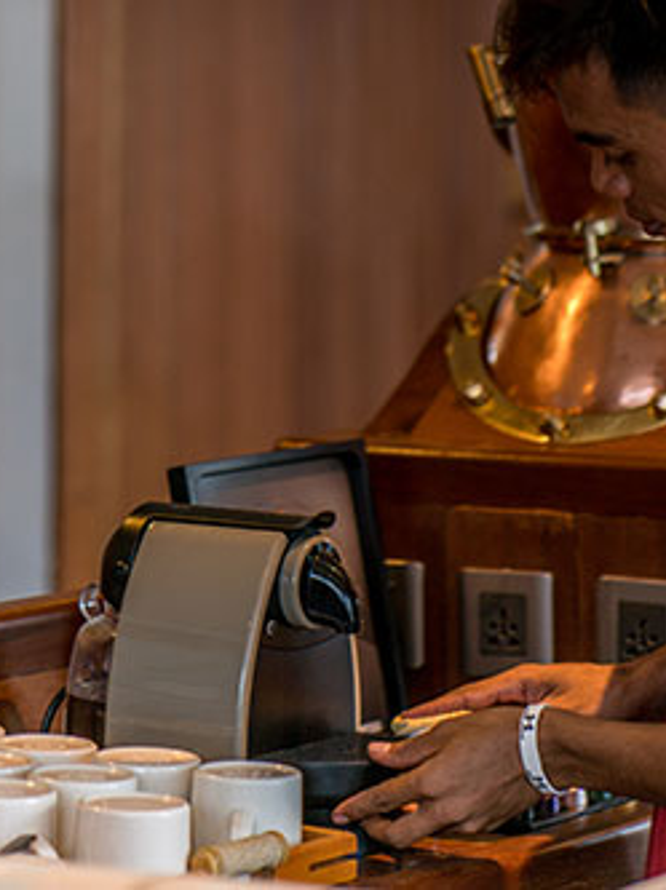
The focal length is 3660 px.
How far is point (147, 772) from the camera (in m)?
2.646
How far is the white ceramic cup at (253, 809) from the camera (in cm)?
260.4
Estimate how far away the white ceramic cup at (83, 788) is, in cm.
256.2
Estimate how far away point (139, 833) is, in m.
2.494
